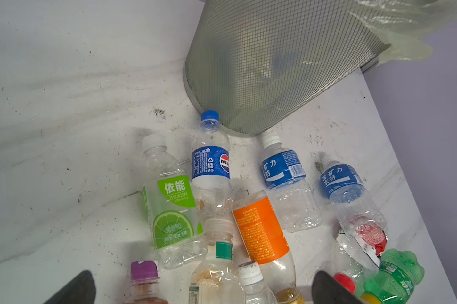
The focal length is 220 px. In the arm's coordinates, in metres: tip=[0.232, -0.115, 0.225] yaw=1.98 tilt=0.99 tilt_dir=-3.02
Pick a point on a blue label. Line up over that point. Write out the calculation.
Blue label: pixel (282, 168)
Going straight down, the gripper lands at: (141, 281)
Gap right in the picture ≈ 0.203 m
Gap up in the picture ≈ 0.149 m
Picture right, in the arm's axes = (cos(yaw), sin(yaw)) = (cos(1.98), sin(1.98)) = (-0.398, 0.917)
Picture up, in the arm's axes = (-sin(yaw), cos(yaw)) = (-0.917, -0.398)
Move = gap right × picture right + gap up × picture up = 0.203 × (-0.398, 0.917) + 0.149 × (-0.917, -0.398) = (-0.217, 0.127) m
Goal = tip + move = (0.232, -0.115) + (-0.217, 0.127) = (0.015, 0.012) m
Distance to move = √((-0.217)² + 0.127²) = 0.251 m
Already lined up (within 0.02 m)? 0.251 ≥ 0.02, so no
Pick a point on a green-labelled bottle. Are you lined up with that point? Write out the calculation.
Green-labelled bottle: pixel (389, 288)
Going straight down, the gripper lands at: (141, 281)
Gap right in the picture ≈ 0.411 m
Gap up in the picture ≈ -0.018 m
Picture right, in the arm's axes = (cos(yaw), sin(yaw)) = (cos(1.98), sin(1.98)) = (-0.398, 0.917)
Picture up, in the arm's axes = (-sin(yaw), cos(yaw)) = (-0.917, -0.398)
Move = gap right × picture right + gap up × picture up = 0.411 × (-0.398, 0.917) + (-0.018) × (-0.917, -0.398) = (-0.147, 0.384) m
Goal = tip + move = (0.232, -0.115) + (-0.147, 0.384) = (0.085, 0.269) m
Distance to move = √((-0.147)² + 0.384²) = 0.411 m
Lined up (within 0.02 m)? 0.411 ≥ 0.02, so no
